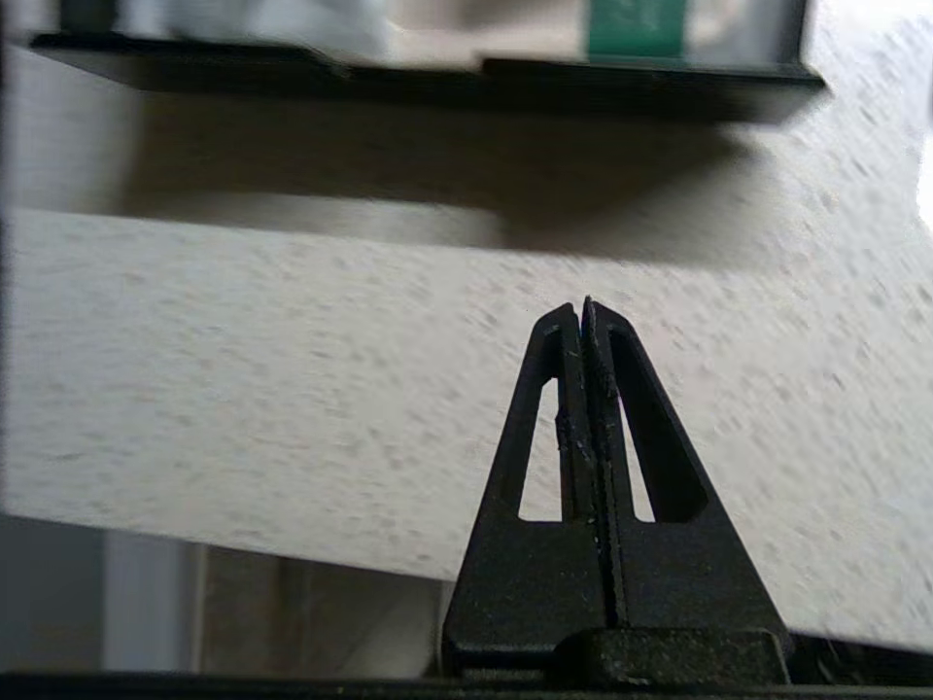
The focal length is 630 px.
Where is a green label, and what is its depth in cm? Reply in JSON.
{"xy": [641, 37], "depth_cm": 16.7}
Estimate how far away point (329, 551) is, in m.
0.23
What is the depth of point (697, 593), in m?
0.07
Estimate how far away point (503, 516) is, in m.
0.08
